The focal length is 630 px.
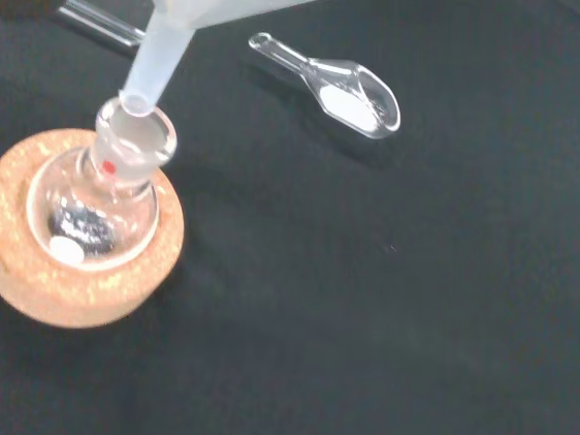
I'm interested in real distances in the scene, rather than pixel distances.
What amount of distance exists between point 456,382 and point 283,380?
0.362 ft

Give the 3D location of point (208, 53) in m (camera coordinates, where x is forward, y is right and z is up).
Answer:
(0.365, -0.046, 0.094)

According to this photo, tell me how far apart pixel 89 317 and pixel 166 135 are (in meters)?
0.088

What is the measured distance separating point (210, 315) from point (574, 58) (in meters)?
0.458

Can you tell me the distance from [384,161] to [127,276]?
0.201 m

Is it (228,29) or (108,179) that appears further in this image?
(228,29)

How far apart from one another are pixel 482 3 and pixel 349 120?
9.10 inches

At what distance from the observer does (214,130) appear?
1.125 feet

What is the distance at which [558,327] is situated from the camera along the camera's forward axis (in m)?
0.414

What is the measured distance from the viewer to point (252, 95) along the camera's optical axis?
14.47 inches

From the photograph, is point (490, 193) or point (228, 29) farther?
point (490, 193)

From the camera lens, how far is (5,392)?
0.242 meters

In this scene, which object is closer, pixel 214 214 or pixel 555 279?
pixel 214 214

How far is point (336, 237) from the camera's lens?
35.4 cm

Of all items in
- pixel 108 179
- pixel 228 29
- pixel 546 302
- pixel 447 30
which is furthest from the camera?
pixel 447 30

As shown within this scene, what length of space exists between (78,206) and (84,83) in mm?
100

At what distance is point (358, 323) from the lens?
33.5 cm

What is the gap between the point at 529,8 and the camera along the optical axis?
58.1cm

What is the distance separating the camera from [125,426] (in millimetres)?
257

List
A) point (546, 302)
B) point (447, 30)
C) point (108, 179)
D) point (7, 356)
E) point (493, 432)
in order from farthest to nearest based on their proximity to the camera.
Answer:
1. point (447, 30)
2. point (546, 302)
3. point (493, 432)
4. point (7, 356)
5. point (108, 179)

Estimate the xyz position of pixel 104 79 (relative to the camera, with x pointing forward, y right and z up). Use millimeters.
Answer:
(323, -93, 70)

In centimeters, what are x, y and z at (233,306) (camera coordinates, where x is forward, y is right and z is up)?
(30.4, -2.7, -4.3)

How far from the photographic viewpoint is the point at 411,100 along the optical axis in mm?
439
